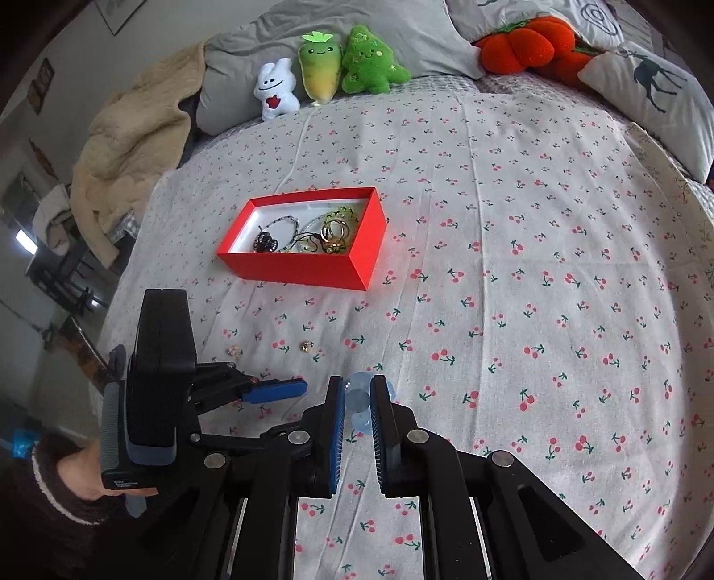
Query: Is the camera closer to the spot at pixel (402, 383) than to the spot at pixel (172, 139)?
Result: Yes
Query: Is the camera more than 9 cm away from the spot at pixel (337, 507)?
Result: Yes
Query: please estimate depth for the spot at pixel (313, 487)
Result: Approx. 6.3 cm
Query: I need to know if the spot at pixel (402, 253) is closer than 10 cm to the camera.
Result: No
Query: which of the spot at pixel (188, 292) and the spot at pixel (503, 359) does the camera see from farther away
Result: The spot at pixel (188, 292)
